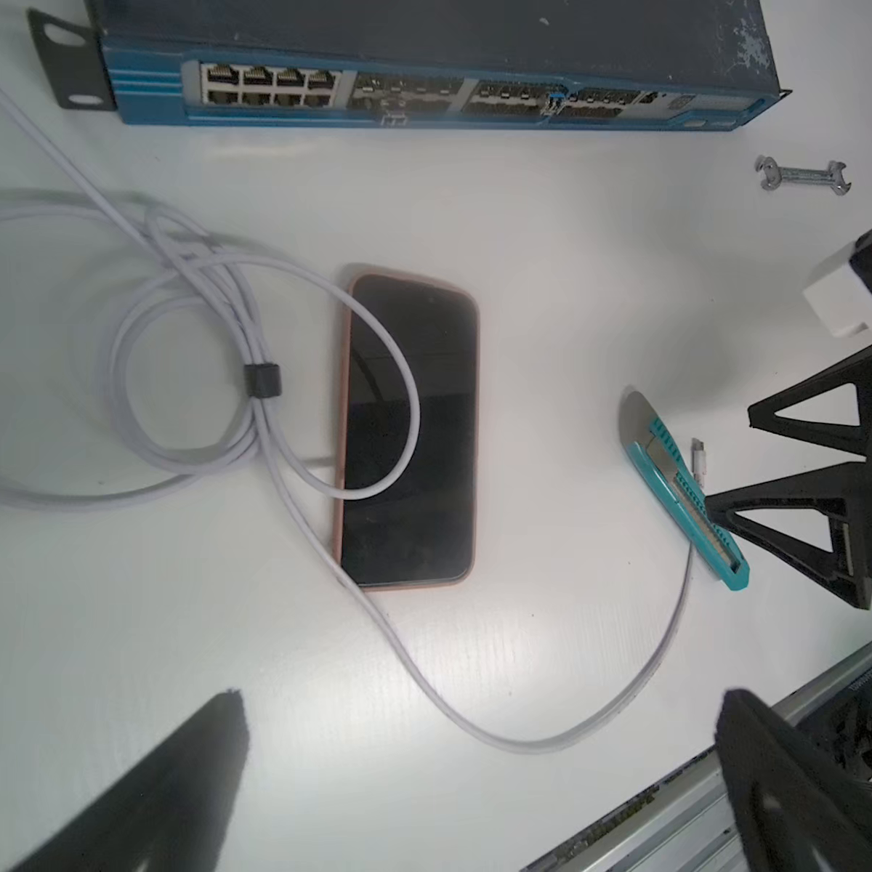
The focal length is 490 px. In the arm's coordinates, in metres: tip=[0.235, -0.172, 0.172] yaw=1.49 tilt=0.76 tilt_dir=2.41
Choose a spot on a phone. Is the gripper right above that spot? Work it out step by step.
Phone: pixel (405, 534)
Going straight down, the gripper lands at: (313, 582)
Error right in the image: about 0.041 m
Error up in the image: about 0.020 m
Image right, in the arm's axes = (cos(yaw), sin(yaw)) = (cos(1.49), sin(1.49)) = (0.081, 0.997)
Image up, in the arm's axes = (-sin(yaw), cos(yaw)) = (-0.997, 0.081)
Move = error right * image right + error up * image up = 0.041 * (0.081, 0.997) + 0.020 * (-0.997, 0.081) = (-0.017, 0.042) m
New position = tip + move = (0.235, -0.172) + (-0.017, 0.042) = (0.218, -0.130) m
Distance to move = sqrt((-0.017)^2 + 0.042^2) = 0.045 m
Lined up (within 0.02 m)? 0.045 >= 0.02, so no
